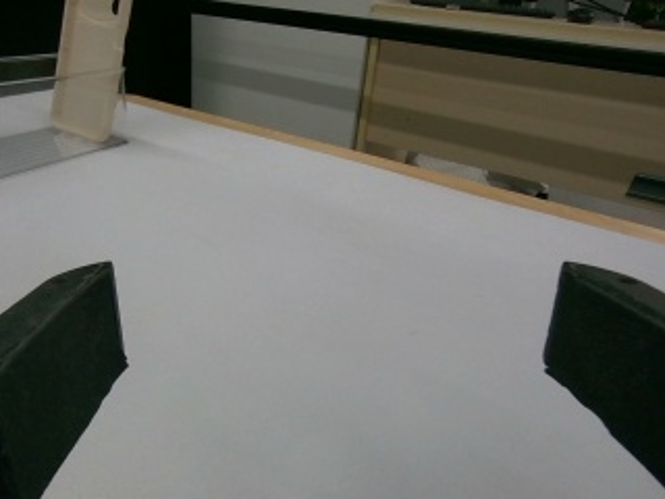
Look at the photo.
From the lens, point 287,260 is about 29.0cm away.
From the lens, point 264,290 is about 26.0cm away.
From the lens, point 96,94 is about 40.8cm away.
From the lens, point 217,304 is about 24.2cm away.
From the lens, point 194,73 is about 177.1cm away.
